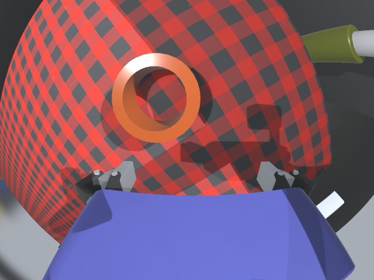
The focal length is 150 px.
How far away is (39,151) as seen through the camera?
25.5cm

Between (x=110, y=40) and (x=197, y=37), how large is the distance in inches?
5.21

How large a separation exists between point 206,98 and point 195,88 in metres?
0.054

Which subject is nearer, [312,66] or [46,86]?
[312,66]

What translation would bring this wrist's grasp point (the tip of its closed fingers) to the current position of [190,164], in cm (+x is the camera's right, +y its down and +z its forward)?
(-0.2, 1.6, 13.3)

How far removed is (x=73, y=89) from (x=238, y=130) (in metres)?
0.289

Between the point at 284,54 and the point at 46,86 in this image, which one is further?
the point at 46,86

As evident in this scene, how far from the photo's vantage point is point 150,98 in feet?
0.677

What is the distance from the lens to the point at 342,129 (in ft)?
2.937

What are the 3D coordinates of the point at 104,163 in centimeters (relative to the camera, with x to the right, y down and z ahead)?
(-15.8, 4.4, 25.3)

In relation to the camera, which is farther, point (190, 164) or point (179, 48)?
point (190, 164)

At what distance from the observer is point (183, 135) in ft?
0.744

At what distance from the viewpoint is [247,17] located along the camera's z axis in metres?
0.152

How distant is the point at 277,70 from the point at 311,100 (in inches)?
3.56

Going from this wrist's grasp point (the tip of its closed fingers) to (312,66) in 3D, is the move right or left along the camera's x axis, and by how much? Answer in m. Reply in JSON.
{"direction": "right", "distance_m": 0.209}

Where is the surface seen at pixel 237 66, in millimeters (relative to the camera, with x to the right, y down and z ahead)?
(70, -104, 184)

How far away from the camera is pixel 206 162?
24.4cm

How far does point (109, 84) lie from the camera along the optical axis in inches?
7.78

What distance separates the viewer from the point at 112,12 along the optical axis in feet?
0.495

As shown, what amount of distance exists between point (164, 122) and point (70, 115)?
18.6cm

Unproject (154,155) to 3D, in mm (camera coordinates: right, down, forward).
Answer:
(-55, 25, 241)

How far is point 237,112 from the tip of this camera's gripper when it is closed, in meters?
0.134

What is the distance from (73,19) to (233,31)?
277mm

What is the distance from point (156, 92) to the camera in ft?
0.665
